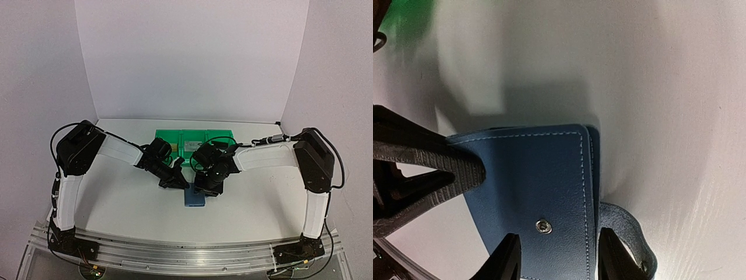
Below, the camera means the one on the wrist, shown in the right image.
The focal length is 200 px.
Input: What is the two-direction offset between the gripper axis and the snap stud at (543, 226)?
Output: left 0.6 centimeters and up 0.4 centimeters
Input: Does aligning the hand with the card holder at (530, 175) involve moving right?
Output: no
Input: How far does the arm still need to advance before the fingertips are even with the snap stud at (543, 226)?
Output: 0.8 centimeters
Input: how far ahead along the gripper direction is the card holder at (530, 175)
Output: 1.6 centimeters
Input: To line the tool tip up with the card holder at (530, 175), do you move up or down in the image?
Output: up
